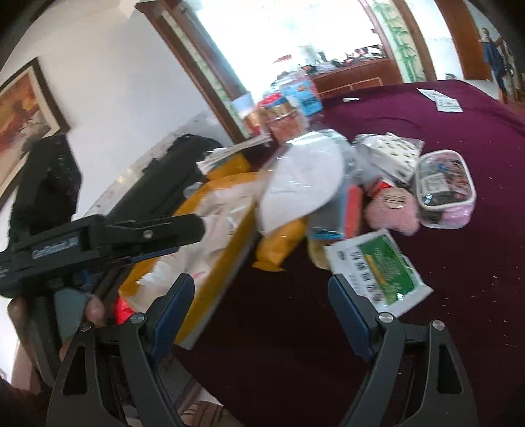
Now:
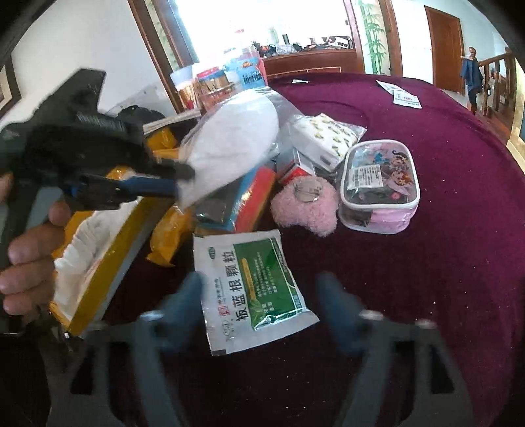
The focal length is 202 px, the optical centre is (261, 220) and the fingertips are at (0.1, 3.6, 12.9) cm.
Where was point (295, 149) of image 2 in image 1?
[377, 167]
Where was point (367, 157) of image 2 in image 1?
[431, 167]
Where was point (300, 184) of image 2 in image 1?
[387, 194]
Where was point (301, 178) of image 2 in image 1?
[386, 190]
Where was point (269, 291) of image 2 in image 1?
[394, 275]
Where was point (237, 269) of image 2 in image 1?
[365, 264]
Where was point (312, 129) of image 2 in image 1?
[387, 148]
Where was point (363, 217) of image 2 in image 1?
[437, 216]
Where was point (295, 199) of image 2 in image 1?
[386, 207]
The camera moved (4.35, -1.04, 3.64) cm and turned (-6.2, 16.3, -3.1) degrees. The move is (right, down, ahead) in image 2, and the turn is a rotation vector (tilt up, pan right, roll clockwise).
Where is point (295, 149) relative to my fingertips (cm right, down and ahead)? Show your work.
Match in image 1: (377, 167)
Lens distortion: too large to triangulate
Depth by eye ~ 18.9 cm
Right of the camera ~ 3.3 cm
Down from the camera ~ -7.0 cm
Offset = (right, down, depth) - fingertips = (3.3, -7.0, 18.9) - (0.1, 3.6, 12.9) = (3.2, -10.6, 6.0) cm
Between the fingers? no
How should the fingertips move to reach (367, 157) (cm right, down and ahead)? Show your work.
Match in image 1: (431, 167)
Lens distortion: too large to triangulate
Depth by eye ~ 16.3 cm
Right of the camera ~ 9.8 cm
Down from the camera ~ -5.9 cm
Offset = (right, down, depth) - fingertips = (9.8, -5.9, 16.3) - (0.1, 3.6, 12.9) = (9.7, -9.5, 3.4) cm
Between the fingers? no
